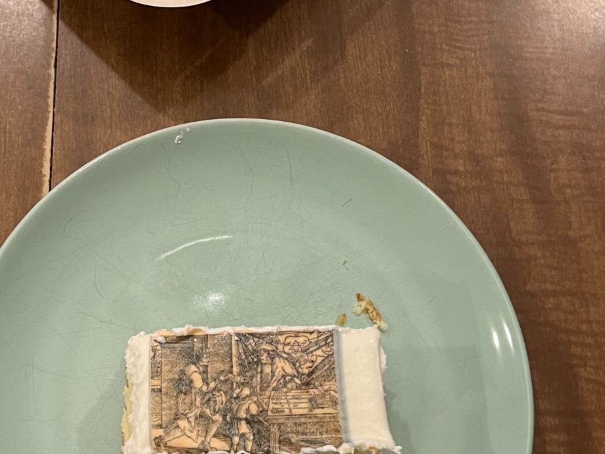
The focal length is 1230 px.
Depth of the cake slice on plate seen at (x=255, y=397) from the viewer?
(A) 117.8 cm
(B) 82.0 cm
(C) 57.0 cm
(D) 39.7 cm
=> D
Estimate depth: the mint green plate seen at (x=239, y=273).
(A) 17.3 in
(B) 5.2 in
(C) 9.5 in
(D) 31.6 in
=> A
